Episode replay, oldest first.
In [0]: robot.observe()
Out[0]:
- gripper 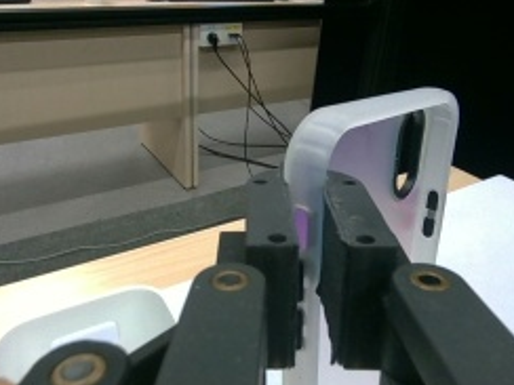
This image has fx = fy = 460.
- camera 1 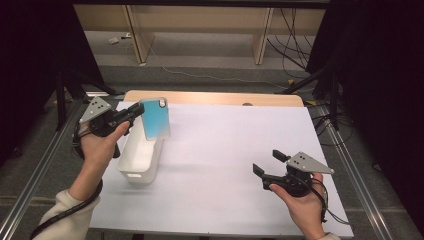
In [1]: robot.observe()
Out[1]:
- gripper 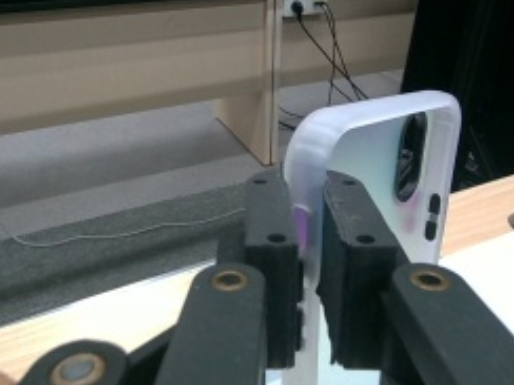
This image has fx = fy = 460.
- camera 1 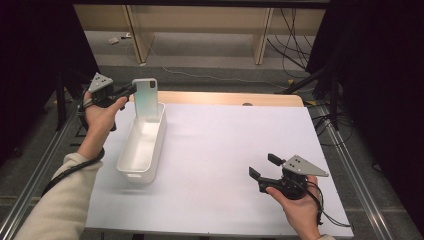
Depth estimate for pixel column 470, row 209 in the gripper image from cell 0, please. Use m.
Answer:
approximately 0.516m
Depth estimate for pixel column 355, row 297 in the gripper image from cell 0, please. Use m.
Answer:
approximately 0.081m
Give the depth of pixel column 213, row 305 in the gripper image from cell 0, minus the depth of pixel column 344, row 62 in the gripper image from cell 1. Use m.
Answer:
-1.799m
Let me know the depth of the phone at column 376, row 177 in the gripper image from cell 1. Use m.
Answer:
approximately 0.178m
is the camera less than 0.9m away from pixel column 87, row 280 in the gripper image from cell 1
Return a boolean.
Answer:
false
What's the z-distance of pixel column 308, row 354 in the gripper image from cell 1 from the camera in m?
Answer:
approximately 0.118m
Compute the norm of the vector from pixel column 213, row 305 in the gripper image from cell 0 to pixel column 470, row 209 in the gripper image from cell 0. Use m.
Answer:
approximately 0.512m
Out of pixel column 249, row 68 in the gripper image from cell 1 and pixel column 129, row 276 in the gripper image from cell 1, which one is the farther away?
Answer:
pixel column 249, row 68 in the gripper image from cell 1
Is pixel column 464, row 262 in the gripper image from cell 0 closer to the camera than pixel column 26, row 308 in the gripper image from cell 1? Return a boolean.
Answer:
true
